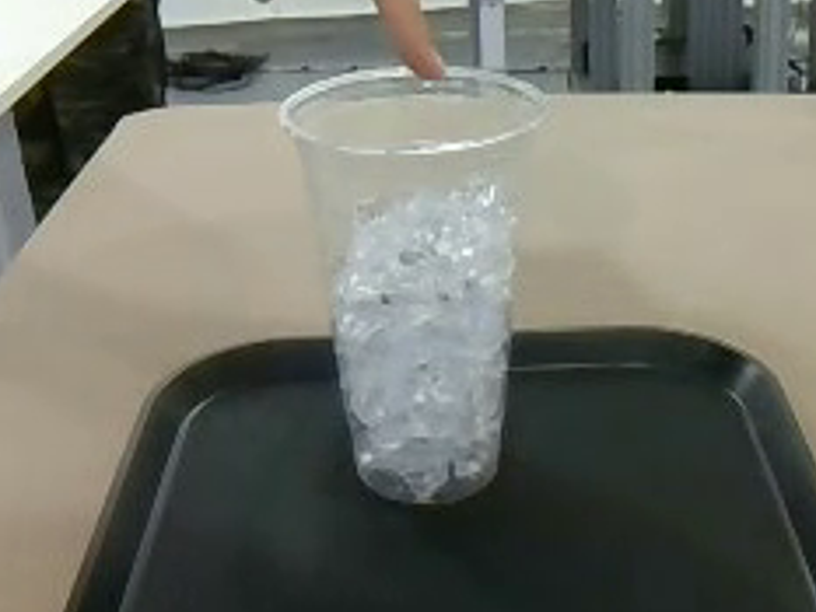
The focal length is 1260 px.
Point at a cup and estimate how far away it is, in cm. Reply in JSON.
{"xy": [418, 299], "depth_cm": 42.6}
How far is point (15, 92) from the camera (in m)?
0.983
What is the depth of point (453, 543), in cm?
45.3
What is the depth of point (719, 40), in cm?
276.3
